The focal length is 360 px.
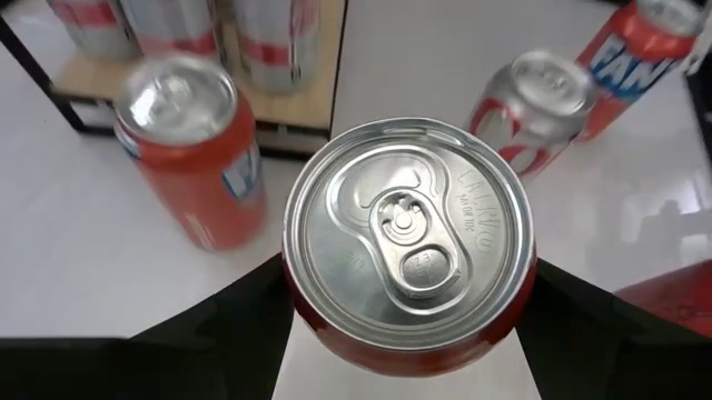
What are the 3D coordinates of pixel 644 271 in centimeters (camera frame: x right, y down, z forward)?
(24.6, 5.8, 30.6)

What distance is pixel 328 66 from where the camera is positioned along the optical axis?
11.84 inches

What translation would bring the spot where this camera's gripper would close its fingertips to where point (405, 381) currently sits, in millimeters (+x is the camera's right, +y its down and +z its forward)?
(21, 98, 127)

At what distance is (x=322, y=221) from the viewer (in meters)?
0.084

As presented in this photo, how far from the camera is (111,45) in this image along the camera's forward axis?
0.253 meters

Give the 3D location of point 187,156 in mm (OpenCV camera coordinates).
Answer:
(-77, -22, 161)

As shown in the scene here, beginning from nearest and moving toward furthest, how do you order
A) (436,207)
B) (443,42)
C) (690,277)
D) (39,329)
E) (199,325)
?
(199,325), (436,207), (690,277), (39,329), (443,42)

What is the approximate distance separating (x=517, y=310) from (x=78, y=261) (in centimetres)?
27.7

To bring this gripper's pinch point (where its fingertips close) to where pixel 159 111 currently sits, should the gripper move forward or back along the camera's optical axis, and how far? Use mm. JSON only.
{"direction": "forward", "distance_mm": 50}

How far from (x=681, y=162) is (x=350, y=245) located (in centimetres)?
45.6

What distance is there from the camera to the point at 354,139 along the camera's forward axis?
0.090m

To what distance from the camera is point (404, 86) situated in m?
0.368

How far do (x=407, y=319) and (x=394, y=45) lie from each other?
379 millimetres

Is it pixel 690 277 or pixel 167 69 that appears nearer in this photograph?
pixel 167 69

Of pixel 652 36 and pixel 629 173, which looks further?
pixel 629 173

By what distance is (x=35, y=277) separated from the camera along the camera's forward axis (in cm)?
23.2

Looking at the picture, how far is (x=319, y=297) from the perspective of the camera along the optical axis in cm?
7.8

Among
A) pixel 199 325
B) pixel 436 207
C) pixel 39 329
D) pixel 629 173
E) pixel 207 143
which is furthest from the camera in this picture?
pixel 629 173

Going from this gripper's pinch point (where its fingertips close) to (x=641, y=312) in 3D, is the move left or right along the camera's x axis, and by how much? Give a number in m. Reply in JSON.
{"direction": "right", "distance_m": 0.043}

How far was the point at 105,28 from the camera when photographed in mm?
242

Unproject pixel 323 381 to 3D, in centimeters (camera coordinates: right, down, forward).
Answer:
(-2.3, 11.4, 22.9)

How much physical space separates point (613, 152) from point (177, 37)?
16.02 inches

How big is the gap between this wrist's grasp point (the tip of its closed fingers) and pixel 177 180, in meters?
0.117

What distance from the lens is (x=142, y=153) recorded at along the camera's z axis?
159mm

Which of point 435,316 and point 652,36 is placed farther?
point 652,36

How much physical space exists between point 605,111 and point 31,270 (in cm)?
46.7
